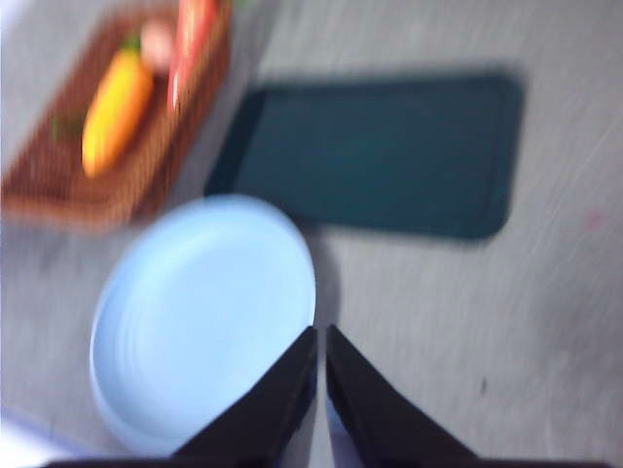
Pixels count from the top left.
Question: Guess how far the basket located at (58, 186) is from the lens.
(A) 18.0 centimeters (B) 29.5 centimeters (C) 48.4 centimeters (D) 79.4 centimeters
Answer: (C)

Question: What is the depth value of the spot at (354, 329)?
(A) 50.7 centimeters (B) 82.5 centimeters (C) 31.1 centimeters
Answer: (C)

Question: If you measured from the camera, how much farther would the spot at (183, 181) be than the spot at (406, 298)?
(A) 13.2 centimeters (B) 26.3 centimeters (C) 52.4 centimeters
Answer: (A)

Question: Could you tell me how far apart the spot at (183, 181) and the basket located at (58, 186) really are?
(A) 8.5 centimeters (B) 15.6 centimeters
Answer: (B)

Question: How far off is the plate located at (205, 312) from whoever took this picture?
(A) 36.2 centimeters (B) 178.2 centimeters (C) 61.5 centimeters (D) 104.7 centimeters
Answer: (A)

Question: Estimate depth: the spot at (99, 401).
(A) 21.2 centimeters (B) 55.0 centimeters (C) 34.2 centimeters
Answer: (C)

